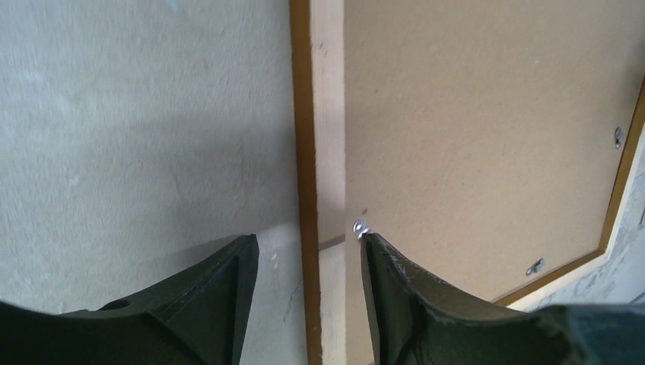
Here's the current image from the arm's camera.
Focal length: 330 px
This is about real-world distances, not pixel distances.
### Straight-line distance, the point at (x=445, y=25) to the point at (x=104, y=265)? Reply in plain English.
The point at (x=104, y=265) lies at a distance from the point at (x=445, y=25) of about 192 mm.

### camera to the point at (x=104, y=265) distance pls
Reply in plain English.
The point at (x=104, y=265) sits 127 mm from the camera.

### Order the point at (x=533, y=140) and the point at (x=445, y=25) by distance to the camera: which is closest? Reply in plain English.
Measured from the camera, the closer of the point at (x=533, y=140) and the point at (x=445, y=25) is the point at (x=445, y=25).

### Tell me the distance between the camera and the point at (x=139, y=214). Reply in plain English.
The picture puts the point at (x=139, y=214) at a depth of 128 mm.

### Distance of the point at (x=242, y=277) from the lens? Reply in plain English.
The depth at the point at (x=242, y=277) is 119 mm.

### Which lies at the greater depth: the point at (x=615, y=36) or the point at (x=90, y=230)? Reply in plain English.
Of the point at (x=615, y=36) and the point at (x=90, y=230), the more distant from the viewpoint is the point at (x=615, y=36).

